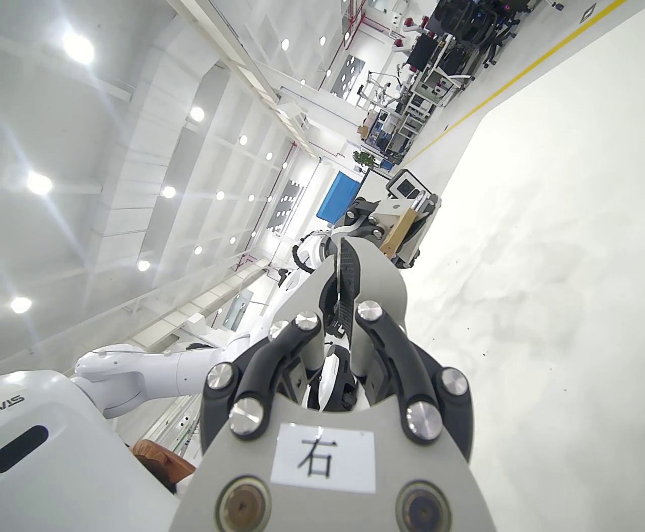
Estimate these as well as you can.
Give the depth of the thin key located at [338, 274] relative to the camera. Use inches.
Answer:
Depth: 4.5 in.
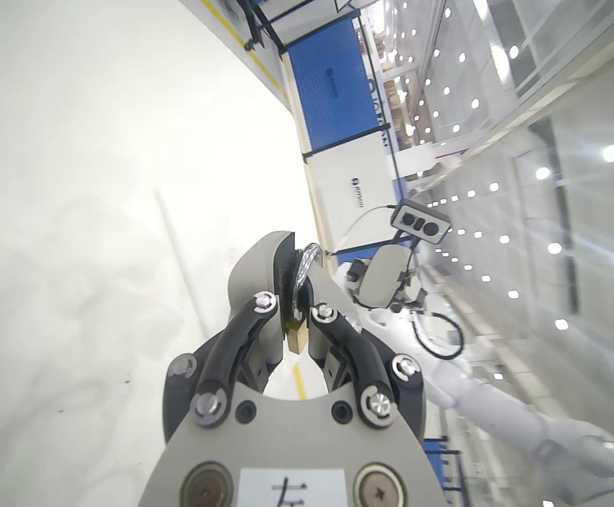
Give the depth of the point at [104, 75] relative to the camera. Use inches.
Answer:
Depth: 6.9 in.
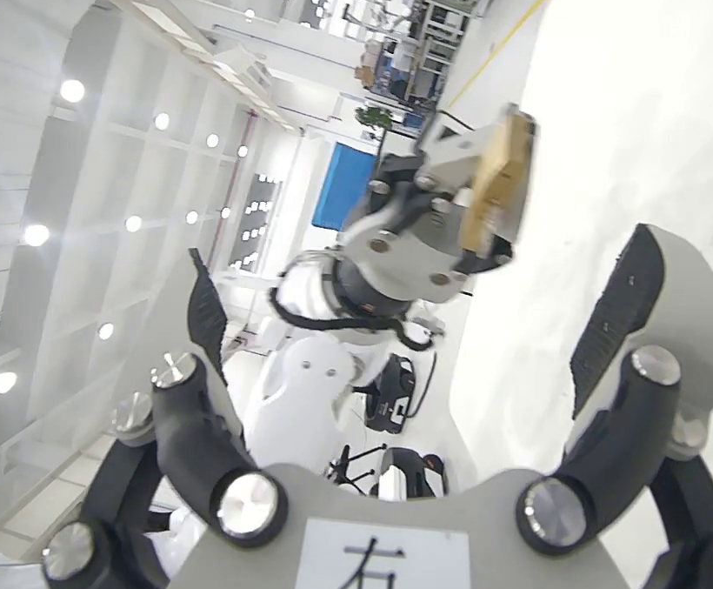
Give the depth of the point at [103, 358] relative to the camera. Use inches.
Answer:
Depth: 210.6 in.
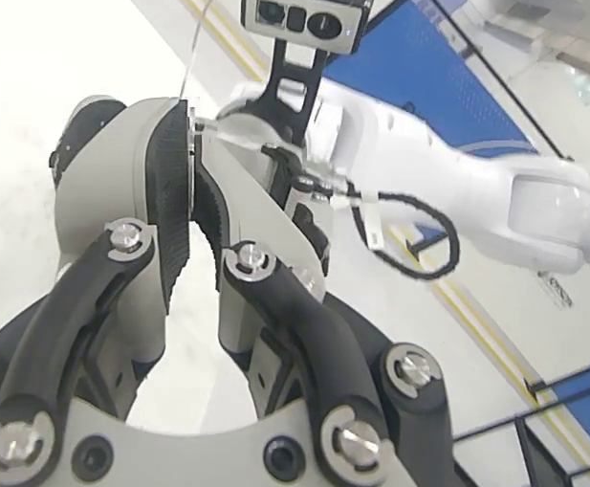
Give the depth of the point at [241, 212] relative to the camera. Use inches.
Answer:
Depth: 4.2 in.
